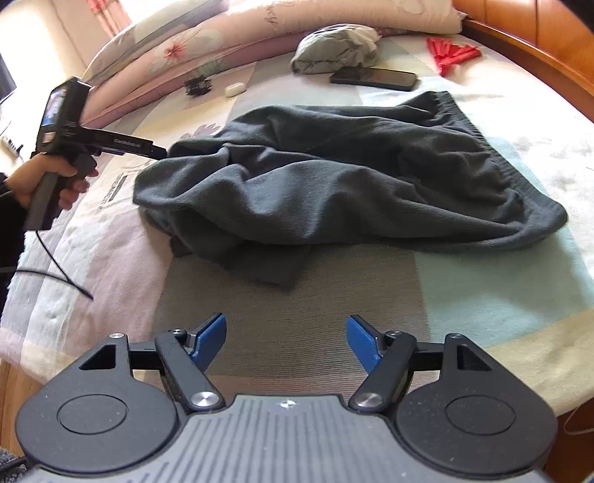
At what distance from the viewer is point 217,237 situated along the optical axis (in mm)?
240

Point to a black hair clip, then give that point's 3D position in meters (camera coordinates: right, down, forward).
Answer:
[199,86], at (-0.260, -0.469, 0.623)

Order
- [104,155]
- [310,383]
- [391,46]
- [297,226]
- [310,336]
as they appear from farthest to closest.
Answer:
[104,155], [391,46], [297,226], [310,336], [310,383]

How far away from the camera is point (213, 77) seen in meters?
0.719

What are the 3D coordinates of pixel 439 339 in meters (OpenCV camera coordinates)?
(0.102, 0.057, 0.169)

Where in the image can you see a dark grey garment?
[334, 175]

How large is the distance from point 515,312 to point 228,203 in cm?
24.5

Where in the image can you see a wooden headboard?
(538, 41)

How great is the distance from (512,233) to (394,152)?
0.424 ft

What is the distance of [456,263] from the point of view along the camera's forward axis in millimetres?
196

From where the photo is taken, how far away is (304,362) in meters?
0.188

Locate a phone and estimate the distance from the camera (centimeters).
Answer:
[375, 79], 41.2 centimeters

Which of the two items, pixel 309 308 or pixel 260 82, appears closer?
pixel 309 308

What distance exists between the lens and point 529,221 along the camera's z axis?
0.169m

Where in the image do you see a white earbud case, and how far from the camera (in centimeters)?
(235, 89), 53.0 centimeters

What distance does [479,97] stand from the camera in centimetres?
32.1

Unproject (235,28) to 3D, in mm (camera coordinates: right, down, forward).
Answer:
(-168, -666, 583)

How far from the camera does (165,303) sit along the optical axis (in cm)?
25.2

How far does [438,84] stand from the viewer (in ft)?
1.218

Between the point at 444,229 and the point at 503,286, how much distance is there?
69mm

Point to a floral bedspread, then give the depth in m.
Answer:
(316, 316), 0.206 m

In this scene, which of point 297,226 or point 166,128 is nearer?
point 297,226

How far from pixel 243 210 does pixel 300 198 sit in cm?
4.7
